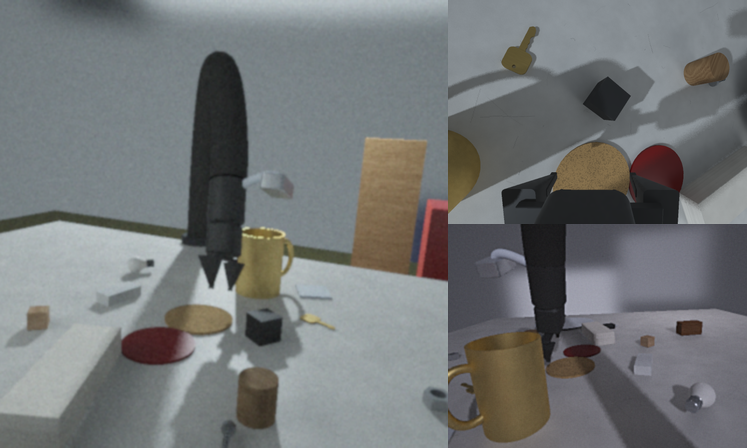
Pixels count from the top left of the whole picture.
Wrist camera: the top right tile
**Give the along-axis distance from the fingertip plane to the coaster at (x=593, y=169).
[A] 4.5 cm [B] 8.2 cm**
[A] 4.5 cm

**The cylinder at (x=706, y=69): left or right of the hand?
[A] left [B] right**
[B] right

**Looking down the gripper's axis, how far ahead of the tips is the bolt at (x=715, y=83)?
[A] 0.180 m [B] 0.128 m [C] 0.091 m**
[B] 0.128 m

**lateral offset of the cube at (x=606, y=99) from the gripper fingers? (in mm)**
14 mm right

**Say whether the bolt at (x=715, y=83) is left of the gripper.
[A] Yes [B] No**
[B] No

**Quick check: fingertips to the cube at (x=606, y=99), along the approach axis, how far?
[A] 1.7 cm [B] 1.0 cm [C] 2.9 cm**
[C] 2.9 cm

